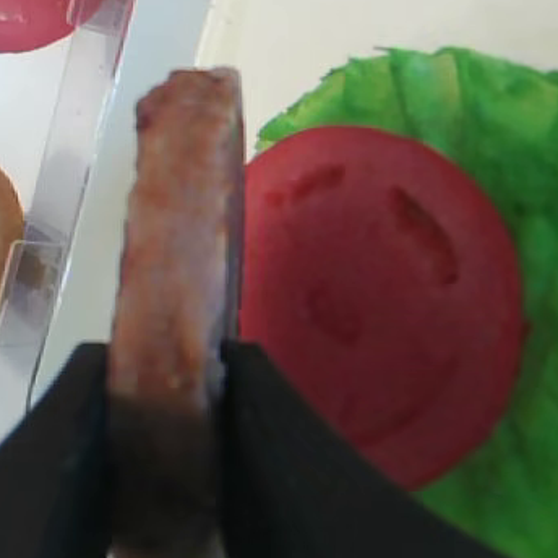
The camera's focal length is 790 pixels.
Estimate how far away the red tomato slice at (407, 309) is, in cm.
17.3
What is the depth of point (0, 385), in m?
0.335
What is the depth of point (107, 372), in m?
0.102
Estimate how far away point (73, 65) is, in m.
0.312
